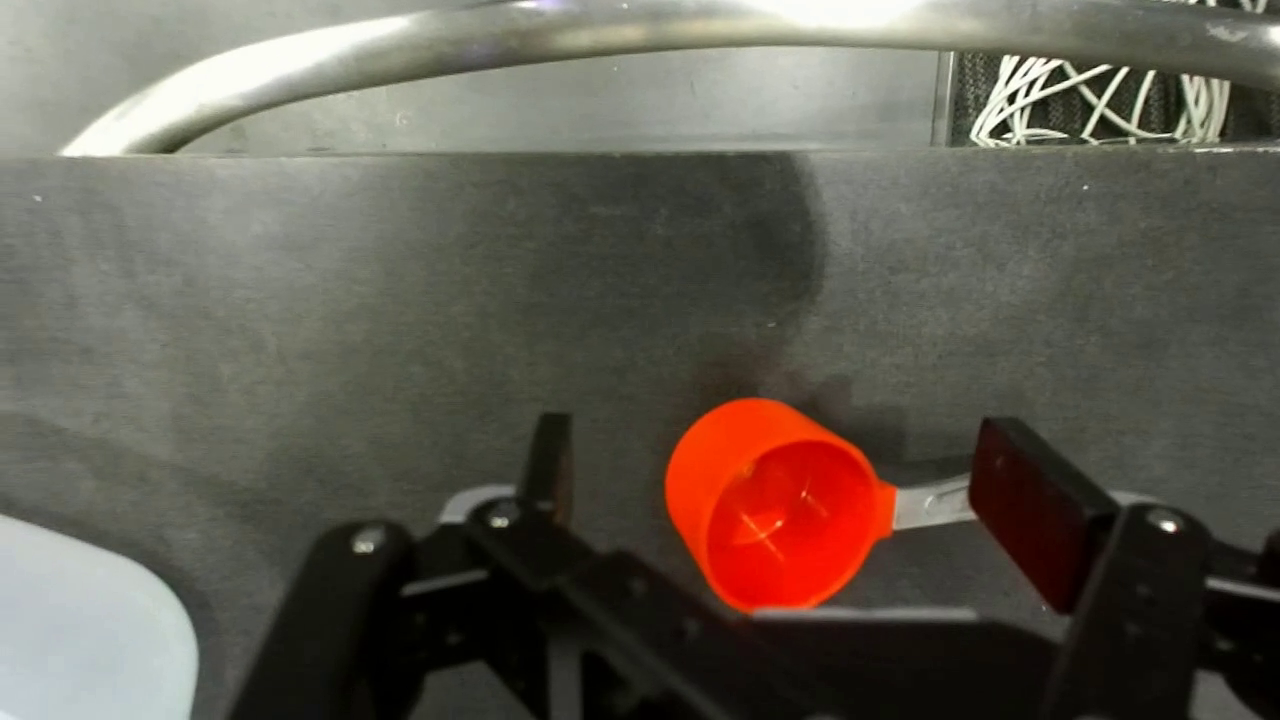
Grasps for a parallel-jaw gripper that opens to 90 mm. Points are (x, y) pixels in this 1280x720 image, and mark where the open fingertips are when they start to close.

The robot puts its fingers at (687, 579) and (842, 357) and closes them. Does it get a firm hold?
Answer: Yes

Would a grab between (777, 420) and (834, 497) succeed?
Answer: No

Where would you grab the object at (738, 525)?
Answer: [[683, 583], [883, 376]]

